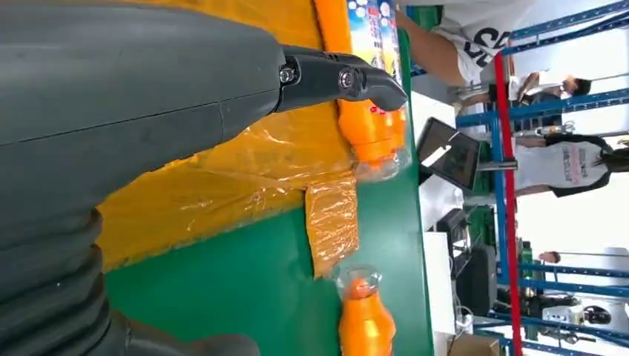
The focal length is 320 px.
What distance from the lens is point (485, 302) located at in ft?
3.157

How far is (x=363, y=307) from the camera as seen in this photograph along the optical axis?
1.274 feet

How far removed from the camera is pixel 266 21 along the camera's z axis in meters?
0.338

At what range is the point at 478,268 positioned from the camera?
0.971 metres

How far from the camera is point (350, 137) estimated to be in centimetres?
42.5
